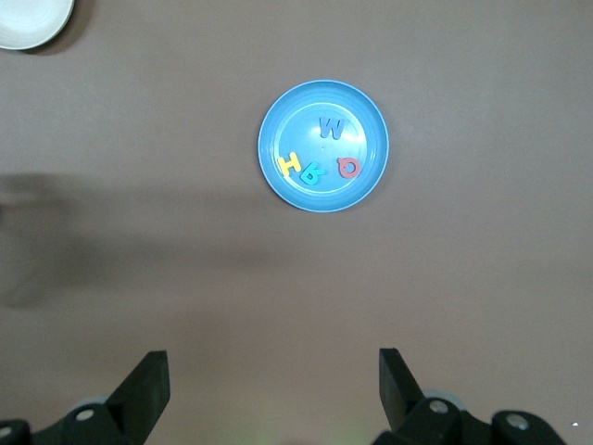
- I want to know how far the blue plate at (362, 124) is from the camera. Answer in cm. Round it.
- 55 cm.
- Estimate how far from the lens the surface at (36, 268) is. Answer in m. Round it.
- 0.62 m.
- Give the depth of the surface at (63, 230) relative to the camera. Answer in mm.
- 609 mm.
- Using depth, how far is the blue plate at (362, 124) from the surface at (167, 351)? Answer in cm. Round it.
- 52 cm.
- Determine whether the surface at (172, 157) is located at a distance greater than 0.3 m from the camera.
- Yep.
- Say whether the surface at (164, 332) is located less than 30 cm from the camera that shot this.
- Nope.
